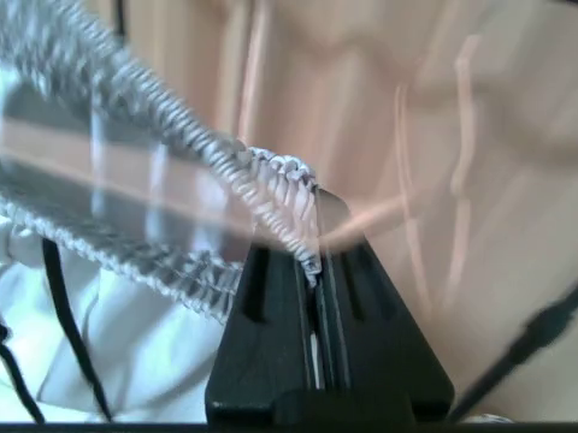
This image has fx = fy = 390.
what is distance of the surface at (549, 143) to the camera
Answer: 552 millimeters
Which of these is closer to the viewer: the surface at (196, 52) or the surface at (440, 333)?
Answer: the surface at (196, 52)
Farther one, the surface at (313, 54) or the surface at (423, 231)?
Answer: the surface at (423, 231)
Say how far the surface at (493, 282) is from the surface at (353, 173).
Answer: 324 millimeters
